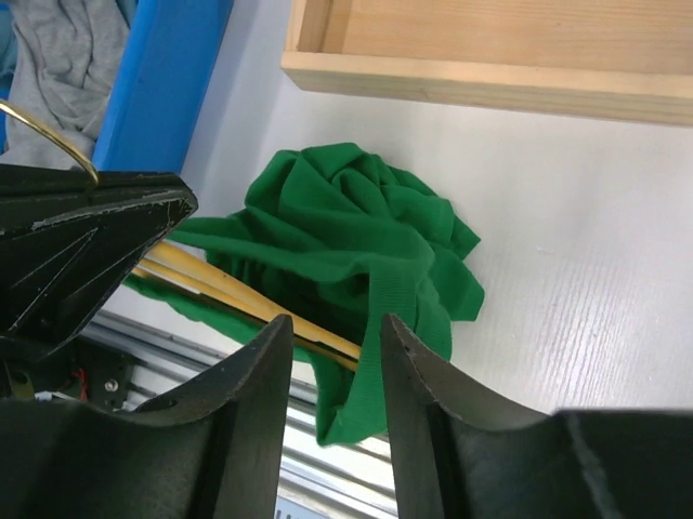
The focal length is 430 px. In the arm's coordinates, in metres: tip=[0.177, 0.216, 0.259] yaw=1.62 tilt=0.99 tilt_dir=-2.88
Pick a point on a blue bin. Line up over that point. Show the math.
Blue bin: at (169, 56)
Where the gripper would land: (423, 308)
Error right in the image: about -0.216 m
Error up in the image: about 0.228 m
Image right, in the arm's axes = (cos(yaw), sin(yaw)) = (cos(1.62), sin(1.62)) = (-0.049, 0.999)
Image up, in the arm's axes = (-sin(yaw), cos(yaw)) = (-0.999, -0.049)
Move = error right * image right + error up * image up = -0.216 * (-0.049, 0.999) + 0.228 * (-0.999, -0.049) = (-0.217, -0.227) m
Goal = tip + move = (0.177, 0.216) + (-0.217, -0.227) = (-0.040, -0.011) m
Length of the move = sqrt((-0.217)^2 + (-0.227)^2) = 0.314 m
Lined up already (within 0.02 m)? 0.314 >= 0.02, so no
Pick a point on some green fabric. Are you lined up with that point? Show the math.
Green fabric: at (340, 235)
Where the gripper would land: (423, 308)
Error right in the image: about -0.055 m
Error up in the image: about 0.059 m
Image right, in the arm's axes = (cos(yaw), sin(yaw)) = (cos(1.62), sin(1.62)) = (-0.049, 0.999)
Image up, in the arm's axes = (-sin(yaw), cos(yaw)) = (-0.999, -0.049)
Move = error right * image right + error up * image up = -0.055 * (-0.049, 0.999) + 0.059 * (-0.999, -0.049) = (-0.056, -0.058) m
Goal = tip + move = (0.177, 0.216) + (-0.056, -0.058) = (0.121, 0.158) m
Length of the move = sqrt((-0.056)^2 + (-0.058)^2) = 0.081 m
Lined up (within 0.02 m)? 0.081 >= 0.02, so no
